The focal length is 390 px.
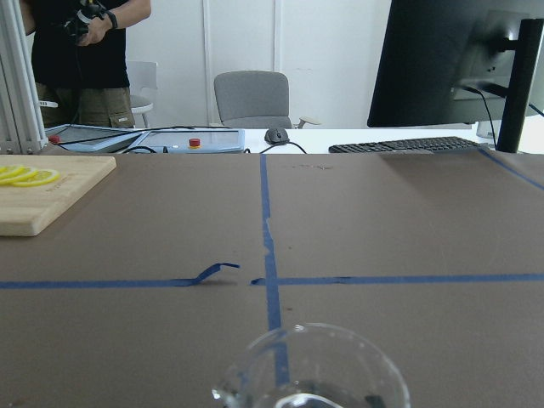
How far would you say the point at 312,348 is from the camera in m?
0.266

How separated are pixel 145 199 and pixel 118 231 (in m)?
0.091

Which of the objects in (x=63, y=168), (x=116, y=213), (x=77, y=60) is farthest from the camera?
(x=77, y=60)

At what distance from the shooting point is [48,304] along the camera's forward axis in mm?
304

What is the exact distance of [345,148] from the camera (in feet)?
3.516

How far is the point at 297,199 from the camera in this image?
51.3cm

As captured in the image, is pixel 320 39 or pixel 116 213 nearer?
pixel 116 213

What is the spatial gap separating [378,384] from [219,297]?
13.7 cm

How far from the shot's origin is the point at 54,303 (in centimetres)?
30.5

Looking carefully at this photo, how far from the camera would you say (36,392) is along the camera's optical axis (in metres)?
0.229

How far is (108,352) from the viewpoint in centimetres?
25.9

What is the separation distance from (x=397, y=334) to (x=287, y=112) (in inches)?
82.48

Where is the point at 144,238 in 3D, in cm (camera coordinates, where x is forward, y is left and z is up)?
(40.6, 13.3, -3.7)

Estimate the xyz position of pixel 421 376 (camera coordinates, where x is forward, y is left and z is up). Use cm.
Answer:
(24.6, -9.3, -10.9)

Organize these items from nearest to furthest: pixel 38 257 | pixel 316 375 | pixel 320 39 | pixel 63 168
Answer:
pixel 316 375
pixel 38 257
pixel 63 168
pixel 320 39

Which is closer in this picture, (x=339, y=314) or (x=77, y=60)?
(x=339, y=314)

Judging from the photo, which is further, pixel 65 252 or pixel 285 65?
pixel 285 65

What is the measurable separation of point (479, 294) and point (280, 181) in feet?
1.031

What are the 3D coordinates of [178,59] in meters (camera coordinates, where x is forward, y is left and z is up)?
(2.403, 0.581, 0.874)

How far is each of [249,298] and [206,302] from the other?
1.35 inches

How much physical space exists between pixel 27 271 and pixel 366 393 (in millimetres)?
299

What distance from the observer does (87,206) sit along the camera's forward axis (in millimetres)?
477

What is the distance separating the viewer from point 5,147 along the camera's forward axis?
64.3cm
